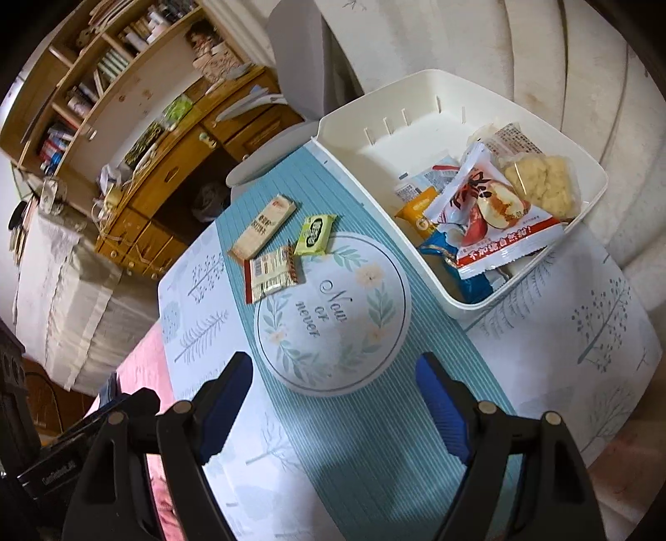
* **closer one (the point at [124, 352], the small green pack):** small green pack
* **the point at [150, 378] depth (millimeters):** 590
* **tan bar pixel:** [263, 227]
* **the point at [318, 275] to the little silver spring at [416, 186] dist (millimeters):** not in view
* **white bin in view:** yep
* **the point at [447, 168] depth (millimeters):** 258
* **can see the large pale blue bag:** nope
